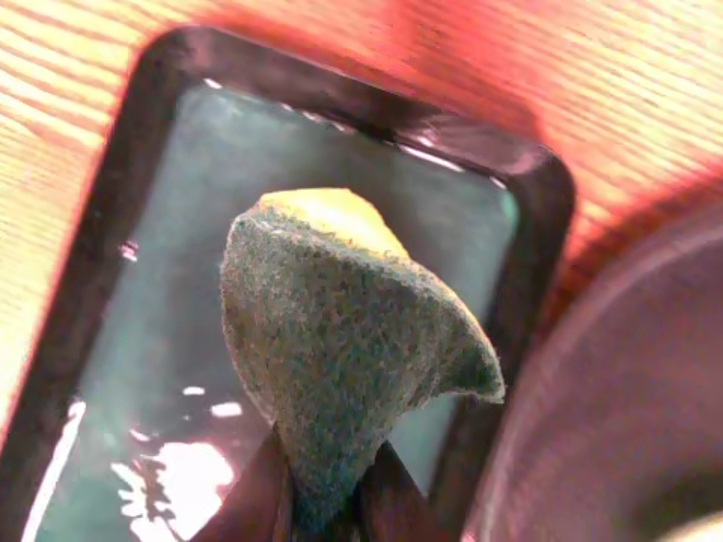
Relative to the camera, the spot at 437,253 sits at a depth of 23.7 centimetres.
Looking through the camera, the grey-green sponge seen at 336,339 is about 7.4 centimetres away.
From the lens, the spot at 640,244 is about 24.8 centimetres away.
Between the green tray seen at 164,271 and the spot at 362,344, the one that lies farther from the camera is the green tray seen at 164,271.
